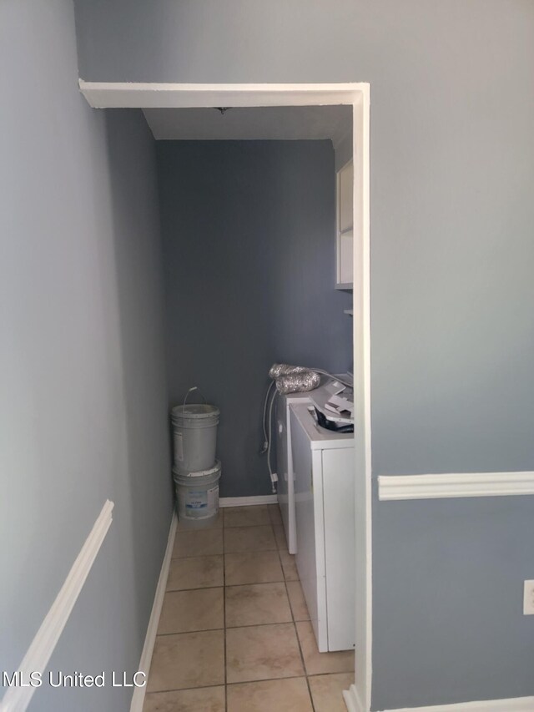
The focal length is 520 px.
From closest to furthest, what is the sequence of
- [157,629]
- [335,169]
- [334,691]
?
1. [334,691]
2. [157,629]
3. [335,169]

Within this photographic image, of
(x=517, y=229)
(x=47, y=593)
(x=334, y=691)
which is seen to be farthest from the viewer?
(x=334, y=691)

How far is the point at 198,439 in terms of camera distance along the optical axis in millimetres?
3061

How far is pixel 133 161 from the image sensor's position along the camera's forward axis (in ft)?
7.29

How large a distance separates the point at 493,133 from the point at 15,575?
1.59m

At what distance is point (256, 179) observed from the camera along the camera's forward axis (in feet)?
10.4

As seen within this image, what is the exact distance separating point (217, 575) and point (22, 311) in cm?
207

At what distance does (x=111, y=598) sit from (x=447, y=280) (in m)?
1.34

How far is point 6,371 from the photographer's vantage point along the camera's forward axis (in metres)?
0.84

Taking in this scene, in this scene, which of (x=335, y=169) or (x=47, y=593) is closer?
(x=47, y=593)

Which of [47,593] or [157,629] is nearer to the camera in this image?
[47,593]

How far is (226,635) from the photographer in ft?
7.11

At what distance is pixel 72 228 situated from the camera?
1255mm

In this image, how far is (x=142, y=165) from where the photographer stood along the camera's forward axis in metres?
2.46

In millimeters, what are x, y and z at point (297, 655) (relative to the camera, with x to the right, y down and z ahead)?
(120, 1178, 2049)

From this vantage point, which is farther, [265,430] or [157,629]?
[265,430]

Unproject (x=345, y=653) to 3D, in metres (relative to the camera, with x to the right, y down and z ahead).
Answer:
(0.31, 1.18, 2.06)

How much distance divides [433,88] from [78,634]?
1657 millimetres

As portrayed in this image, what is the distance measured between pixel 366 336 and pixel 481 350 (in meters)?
0.36

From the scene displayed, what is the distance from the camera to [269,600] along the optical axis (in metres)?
2.40

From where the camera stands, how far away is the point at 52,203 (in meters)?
1.12

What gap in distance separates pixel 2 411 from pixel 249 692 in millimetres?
1570

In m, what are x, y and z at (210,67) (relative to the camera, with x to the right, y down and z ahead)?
(-0.15, -0.76, 1.38)
